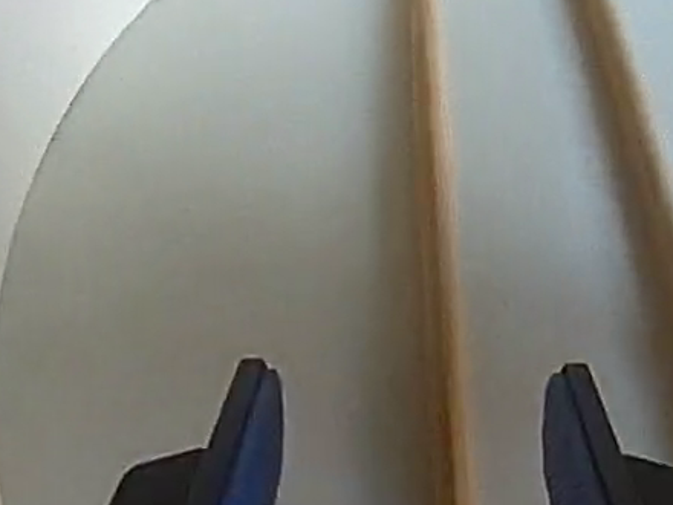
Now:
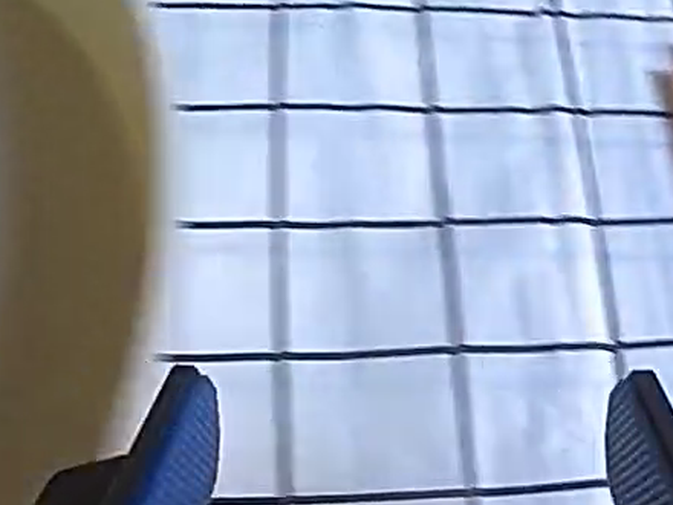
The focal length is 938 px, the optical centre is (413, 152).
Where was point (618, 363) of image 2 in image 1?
out of view
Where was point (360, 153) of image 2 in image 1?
out of view
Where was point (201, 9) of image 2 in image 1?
out of view
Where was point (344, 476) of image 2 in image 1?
out of view
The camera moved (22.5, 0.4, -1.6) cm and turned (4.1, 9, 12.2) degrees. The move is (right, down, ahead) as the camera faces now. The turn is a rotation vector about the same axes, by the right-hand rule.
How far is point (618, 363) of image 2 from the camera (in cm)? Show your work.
In image 1: out of view, so can't triangulate
Depth by eye ≈ 25.7 cm
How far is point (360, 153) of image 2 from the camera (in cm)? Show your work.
In image 1: out of view, so can't triangulate
Depth by eye ≈ 28.0 cm
